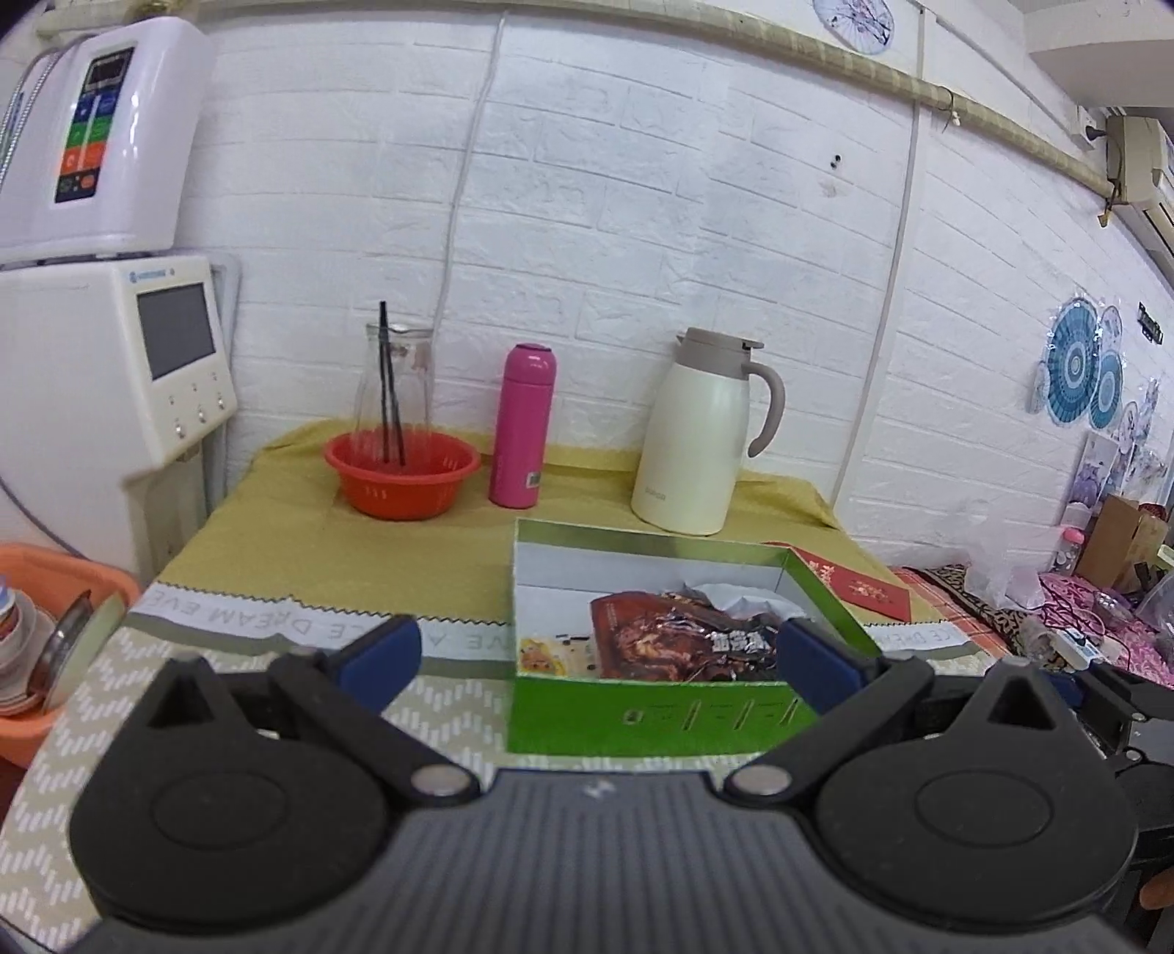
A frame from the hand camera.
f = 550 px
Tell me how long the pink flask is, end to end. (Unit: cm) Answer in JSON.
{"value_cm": 19.9}

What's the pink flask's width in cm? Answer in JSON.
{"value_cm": 6.1}

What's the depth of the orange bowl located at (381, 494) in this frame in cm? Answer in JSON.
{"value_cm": 54.0}

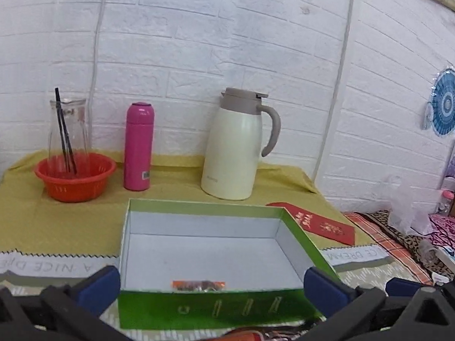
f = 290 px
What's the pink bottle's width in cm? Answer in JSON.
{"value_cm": 6.0}

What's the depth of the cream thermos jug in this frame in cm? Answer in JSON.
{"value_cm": 63.4}

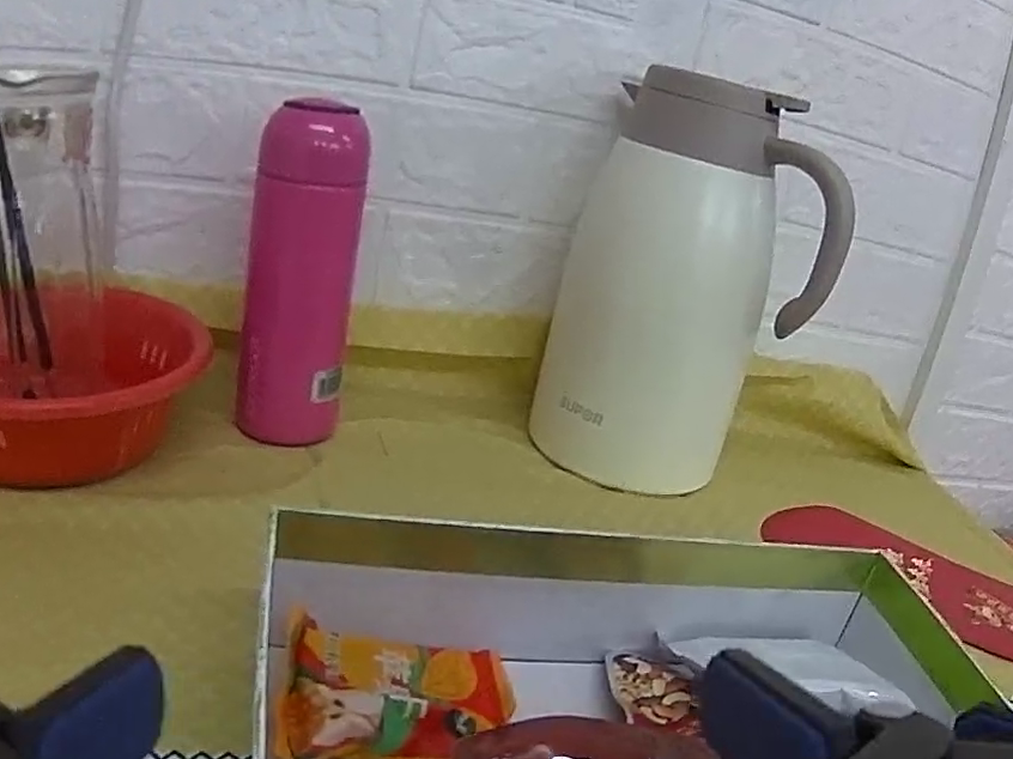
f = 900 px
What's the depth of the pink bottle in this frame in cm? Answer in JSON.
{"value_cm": 46.1}

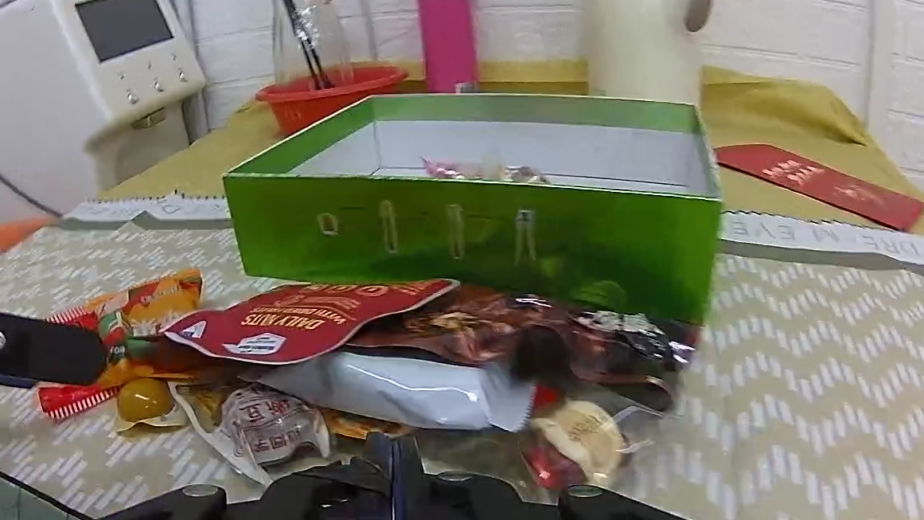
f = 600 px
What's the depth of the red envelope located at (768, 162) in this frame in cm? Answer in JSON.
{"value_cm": 46.0}

